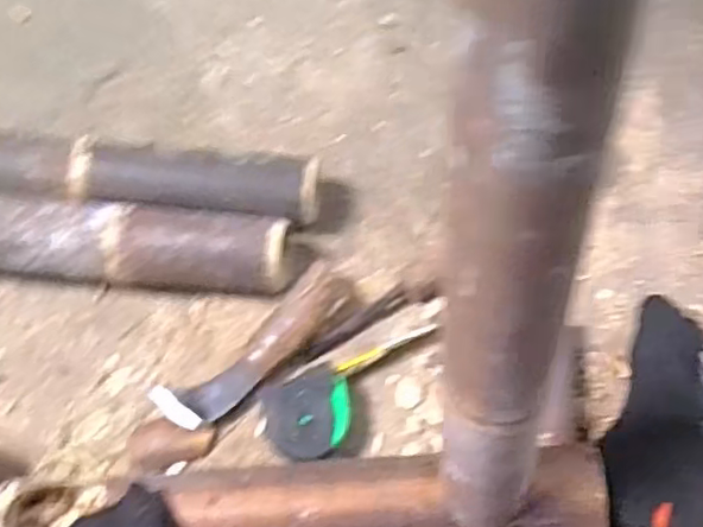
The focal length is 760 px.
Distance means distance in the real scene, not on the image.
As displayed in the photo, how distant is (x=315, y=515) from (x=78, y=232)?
341 mm

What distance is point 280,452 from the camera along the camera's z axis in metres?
0.676

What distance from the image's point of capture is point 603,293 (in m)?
0.767

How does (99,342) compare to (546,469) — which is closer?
(546,469)

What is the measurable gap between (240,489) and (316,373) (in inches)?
5.12

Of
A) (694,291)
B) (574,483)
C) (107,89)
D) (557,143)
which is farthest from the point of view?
(107,89)

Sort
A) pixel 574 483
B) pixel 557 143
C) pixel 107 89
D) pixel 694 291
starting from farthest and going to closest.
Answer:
1. pixel 107 89
2. pixel 694 291
3. pixel 574 483
4. pixel 557 143

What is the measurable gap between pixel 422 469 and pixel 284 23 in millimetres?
565

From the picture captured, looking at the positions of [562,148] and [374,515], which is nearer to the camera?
[562,148]

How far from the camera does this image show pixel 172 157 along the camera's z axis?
0.773m

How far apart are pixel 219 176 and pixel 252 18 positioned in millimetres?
256

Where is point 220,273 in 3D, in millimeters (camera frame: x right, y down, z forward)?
(-124, 10, 751)

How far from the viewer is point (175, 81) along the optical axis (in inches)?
35.08

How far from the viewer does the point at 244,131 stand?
2.822 feet

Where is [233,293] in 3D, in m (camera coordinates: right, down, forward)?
(-0.118, 0.031, 0.790)

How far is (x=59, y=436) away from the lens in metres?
0.730

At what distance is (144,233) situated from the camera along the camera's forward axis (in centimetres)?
72.6

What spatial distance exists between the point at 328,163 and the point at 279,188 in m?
0.112

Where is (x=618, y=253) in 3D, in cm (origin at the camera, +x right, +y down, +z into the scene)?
(28.1, -1.1, 77.4)

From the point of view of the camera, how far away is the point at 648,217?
0.781 m

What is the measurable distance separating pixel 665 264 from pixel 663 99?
0.712 ft

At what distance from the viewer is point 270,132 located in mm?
864

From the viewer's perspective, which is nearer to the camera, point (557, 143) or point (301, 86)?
point (557, 143)
